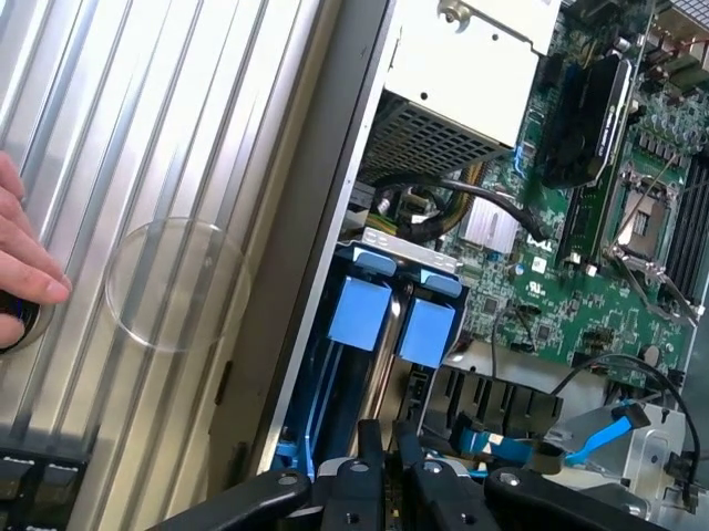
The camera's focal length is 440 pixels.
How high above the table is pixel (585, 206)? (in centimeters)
3.7 centimeters
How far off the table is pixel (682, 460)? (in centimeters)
10.5 centimeters
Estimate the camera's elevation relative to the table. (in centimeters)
33.0 centimeters
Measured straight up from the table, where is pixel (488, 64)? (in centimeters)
17.1 centimeters
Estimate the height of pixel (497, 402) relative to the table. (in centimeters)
9.7 centimeters
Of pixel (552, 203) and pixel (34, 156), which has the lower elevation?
pixel (34, 156)
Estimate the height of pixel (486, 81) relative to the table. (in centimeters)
17.1 centimeters
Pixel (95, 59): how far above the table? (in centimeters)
0.0 centimeters
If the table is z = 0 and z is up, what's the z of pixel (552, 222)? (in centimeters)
2.1 centimeters
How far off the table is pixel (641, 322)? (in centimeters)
1.8 centimeters
